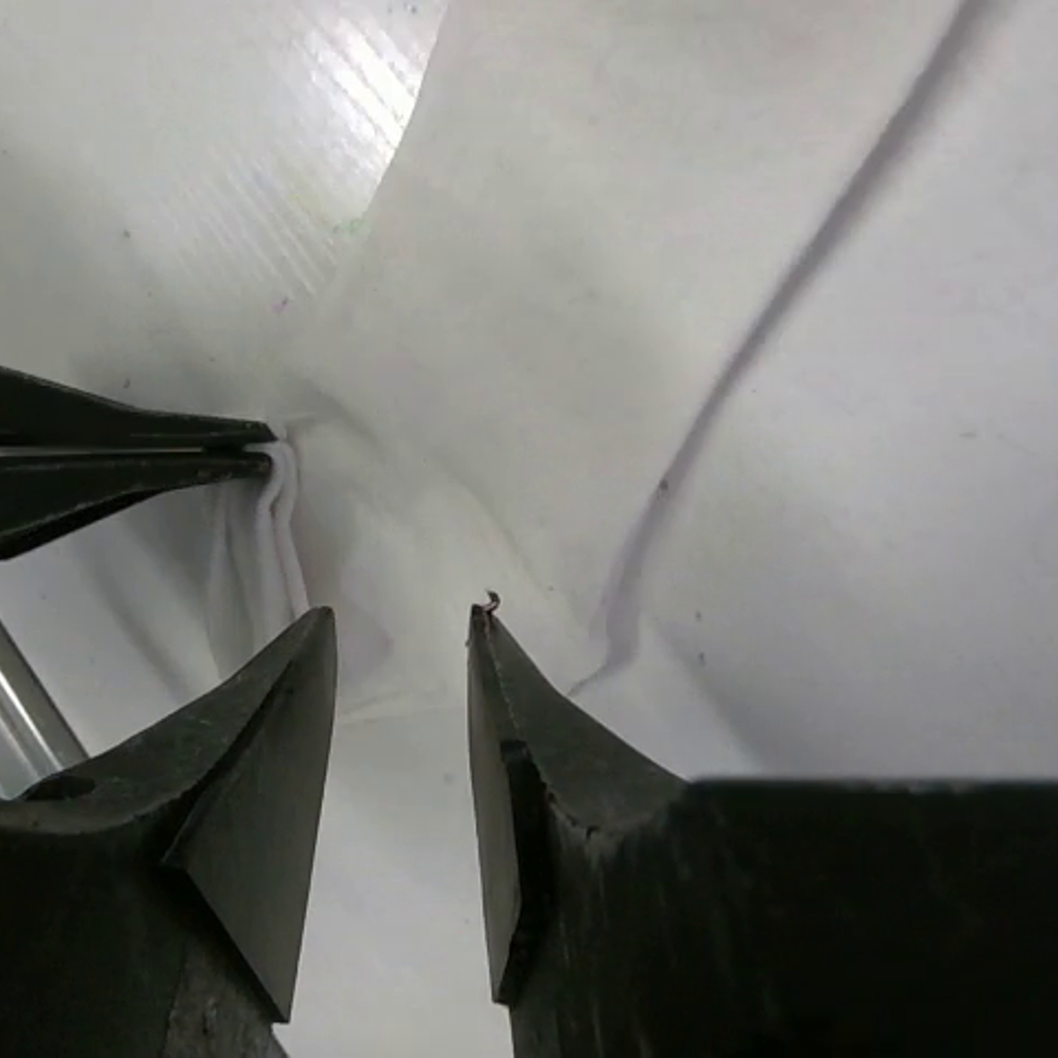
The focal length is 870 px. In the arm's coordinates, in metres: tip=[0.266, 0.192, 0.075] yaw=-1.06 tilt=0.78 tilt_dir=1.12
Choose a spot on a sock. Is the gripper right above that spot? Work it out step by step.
Sock: at (457, 419)
Going straight down, the gripper lands at: (545, 543)
Offset right in the image ≈ -0.023 m
Offset up in the image ≈ 0.028 m
Image right, in the arm's axes = (cos(yaw), sin(yaw)) = (cos(-1.06), sin(-1.06)) = (0.489, -0.872)
Image up, in the arm's axes = (-sin(yaw), cos(yaw)) = (0.872, 0.489)
Move = offset right × image right + offset up × image up = -0.023 × (0.489, -0.872) + 0.028 × (0.872, 0.489) = (0.013, 0.034) m
Target = tip + move = (0.266, 0.192) + (0.013, 0.034) = (0.279, 0.226) m
Length of the move = √(0.013² + 0.034²) = 0.036 m
Lined up (within 0.02 m)? 0.036 ≥ 0.02, so no
